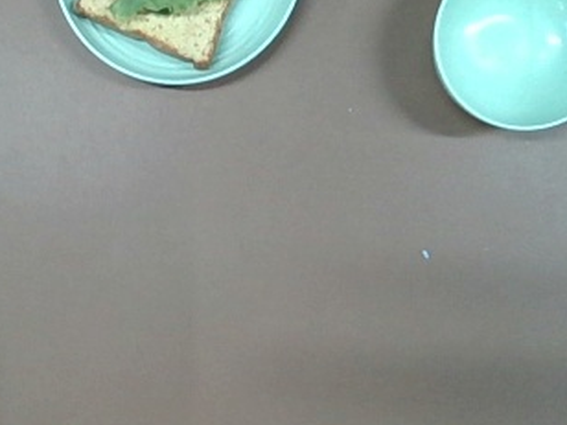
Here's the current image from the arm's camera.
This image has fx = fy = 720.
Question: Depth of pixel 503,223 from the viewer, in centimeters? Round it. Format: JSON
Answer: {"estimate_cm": 61}

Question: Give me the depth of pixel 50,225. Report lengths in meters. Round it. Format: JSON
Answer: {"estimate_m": 0.59}

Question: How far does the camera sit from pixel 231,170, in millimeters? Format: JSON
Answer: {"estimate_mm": 595}

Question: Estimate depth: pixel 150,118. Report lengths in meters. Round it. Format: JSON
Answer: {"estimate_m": 0.59}

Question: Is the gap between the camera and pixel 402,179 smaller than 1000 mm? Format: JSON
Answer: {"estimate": true}

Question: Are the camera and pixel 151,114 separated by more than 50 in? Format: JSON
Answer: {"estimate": false}

